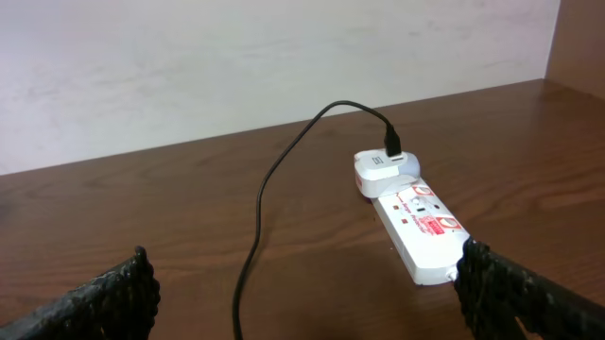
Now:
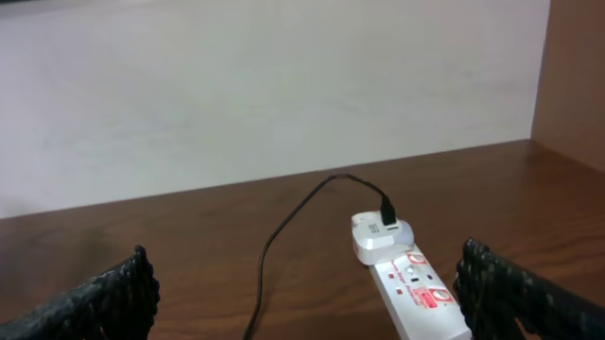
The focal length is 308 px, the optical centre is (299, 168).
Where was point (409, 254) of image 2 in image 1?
[415, 187]
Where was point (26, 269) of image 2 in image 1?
[24, 219]
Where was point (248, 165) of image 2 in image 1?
[245, 113]
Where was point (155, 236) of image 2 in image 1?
[152, 184]
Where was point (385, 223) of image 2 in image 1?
[389, 155]
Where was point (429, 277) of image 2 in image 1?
[436, 206]
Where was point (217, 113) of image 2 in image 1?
[210, 56]
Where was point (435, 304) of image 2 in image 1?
[442, 231]
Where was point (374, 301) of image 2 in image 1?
[377, 234]
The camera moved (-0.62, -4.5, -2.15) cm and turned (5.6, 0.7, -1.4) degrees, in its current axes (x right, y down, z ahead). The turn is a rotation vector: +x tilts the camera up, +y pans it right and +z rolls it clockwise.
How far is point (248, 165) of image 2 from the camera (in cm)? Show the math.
In image 1: (245, 113)
Lens distortion: small
Corrected for the turn = (245, 113) rotated by (-5.6, -0.7, 1.4) degrees = (243, 142)
Shift in y = 142 − 165 = -23 px
Pixels from centre = 142 − 168 = -26 px
Depth = (focal length × move down − pixels from centre × move ahead) / shift = (308 × (-4.5) − (-26) × (-2.15)) / (-23) = (-1386 − 55.9) / (-23) = -1441.9 / (-23) = 62.7 cm
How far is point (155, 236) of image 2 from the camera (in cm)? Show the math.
In image 1: (152, 184)
Lens distortion: small
Corrected for the turn = (152, 184) rotated by (-5.6, -0.7, 1.4) degrees = (145, 211)
Shift in y = 211 − 236 = -25 px
Pixels from centre = 211 − 168 = 43 px
Depth = (focal length × move down − pixels from centre × move ahead) / shift = (308 × (-4.5) − 43 × (-2.15)) / (-25) = (-1386 − (-92.45)) / (-25) = -1293.55 / (-25) = 51.7 cm
